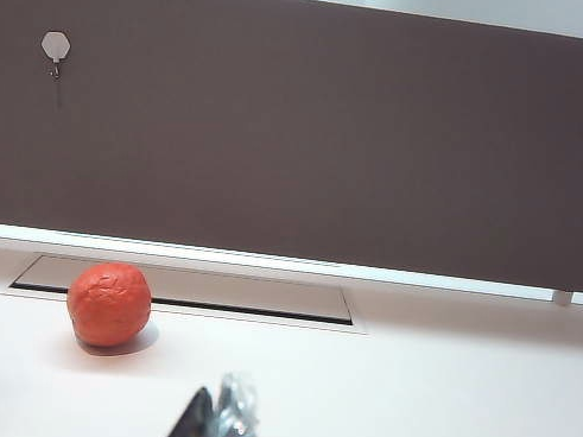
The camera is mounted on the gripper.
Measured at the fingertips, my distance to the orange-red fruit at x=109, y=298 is 38.7 cm.
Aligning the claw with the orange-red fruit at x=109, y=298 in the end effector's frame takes 13.1 cm to the left and 23.8 cm down.
